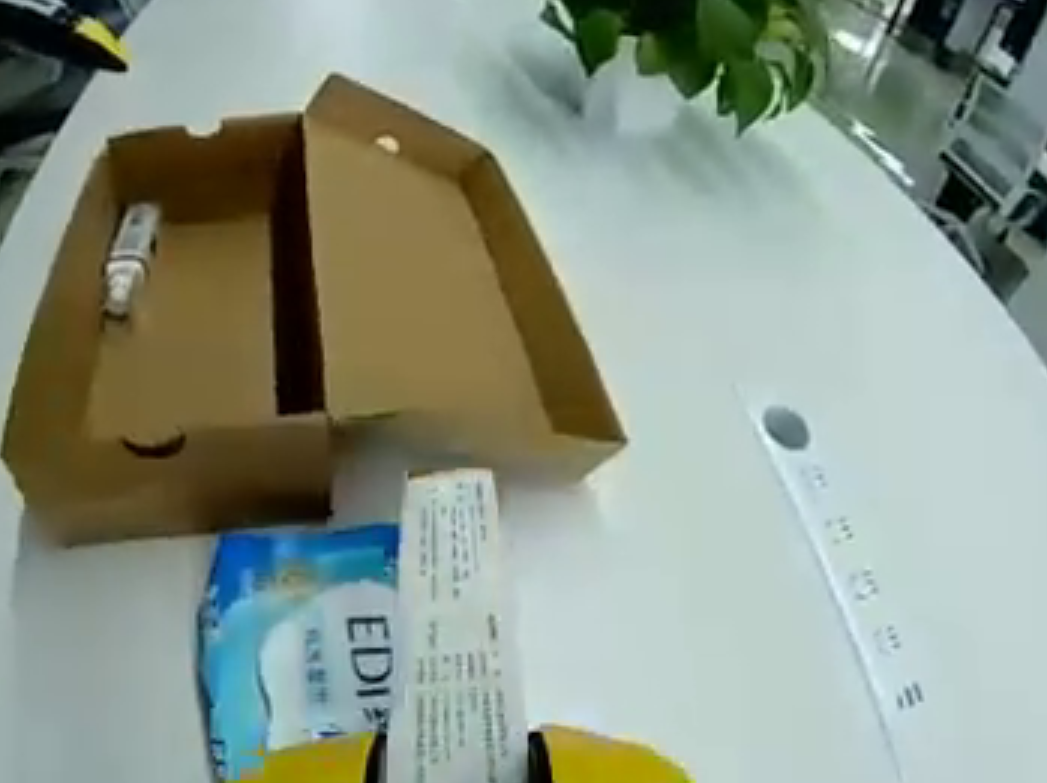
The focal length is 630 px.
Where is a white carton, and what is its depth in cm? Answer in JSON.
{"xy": [460, 730], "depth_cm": 11.4}
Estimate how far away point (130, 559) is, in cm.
30.1
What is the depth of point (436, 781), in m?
0.10
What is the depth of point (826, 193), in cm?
67.1
